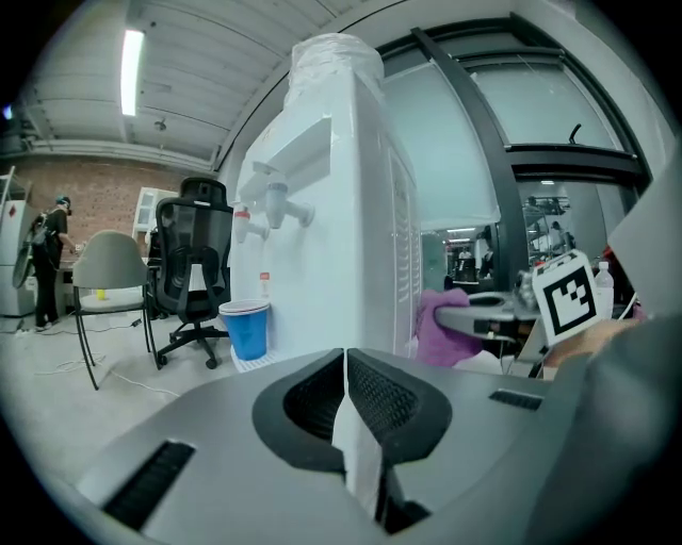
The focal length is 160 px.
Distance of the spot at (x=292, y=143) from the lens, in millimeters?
160mm from the camera.
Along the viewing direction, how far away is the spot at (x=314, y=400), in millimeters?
I'd say 70mm.
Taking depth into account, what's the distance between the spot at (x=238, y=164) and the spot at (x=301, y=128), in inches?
Around 105.1in.
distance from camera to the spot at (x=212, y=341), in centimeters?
It's roughly 106.5cm from the lens.
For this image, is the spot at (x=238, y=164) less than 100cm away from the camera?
no
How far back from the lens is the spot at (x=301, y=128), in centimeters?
Close to 14.8cm.
